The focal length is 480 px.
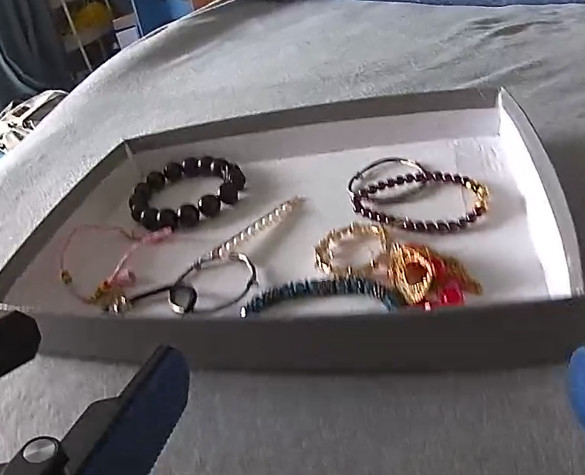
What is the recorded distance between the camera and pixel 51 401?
20.5cm

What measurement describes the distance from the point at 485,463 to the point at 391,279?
0.094 m

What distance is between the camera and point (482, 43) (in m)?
0.468

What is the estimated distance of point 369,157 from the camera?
0.308 metres

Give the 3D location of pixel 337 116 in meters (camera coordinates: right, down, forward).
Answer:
(0.029, -0.082, 0.315)

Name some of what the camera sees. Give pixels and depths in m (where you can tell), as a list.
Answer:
- pendant (226,270): 0.254 m
- pink cord bracelet (103,258)
- blue bead bracelet (319,293)
- shallow grey tray (319,343): 0.169 m
- dark purple bead bracelet (419,197)
- black bead bracelet (187,193)

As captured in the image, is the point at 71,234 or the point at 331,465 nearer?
the point at 331,465

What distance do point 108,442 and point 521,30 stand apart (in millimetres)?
599

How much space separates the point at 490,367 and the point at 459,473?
0.045m

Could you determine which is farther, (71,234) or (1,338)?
(71,234)

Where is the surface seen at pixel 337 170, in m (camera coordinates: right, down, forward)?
(0.029, -0.044, 0.307)

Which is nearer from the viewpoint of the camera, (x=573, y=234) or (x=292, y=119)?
(x=573, y=234)

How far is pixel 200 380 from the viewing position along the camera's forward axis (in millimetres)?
197

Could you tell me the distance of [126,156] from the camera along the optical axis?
365 mm

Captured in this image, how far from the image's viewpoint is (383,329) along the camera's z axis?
6.22 inches

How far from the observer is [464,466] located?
0.137 m

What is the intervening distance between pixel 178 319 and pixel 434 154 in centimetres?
19.5

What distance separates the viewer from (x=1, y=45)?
62.15 inches
